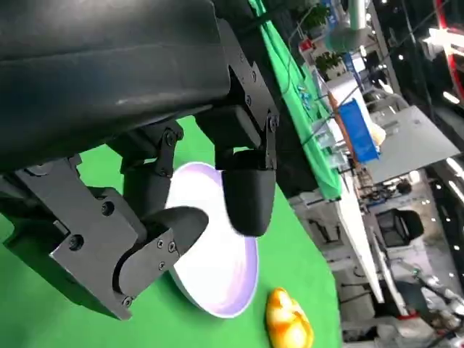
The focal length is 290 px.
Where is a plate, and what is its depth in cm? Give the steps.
Position in the image: (217, 268)
Edges: (207, 164), (217, 317)
Size in pixels = √((217 - 207)² + (317 - 164)²) = 153 px
True size ≈ 19.8 cm
Depth = focal length · true size / size in pixels = 290 · 19.8 / 153 = 37.5 cm
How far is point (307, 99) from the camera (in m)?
1.079
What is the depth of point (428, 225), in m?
3.884
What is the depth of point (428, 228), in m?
3.871
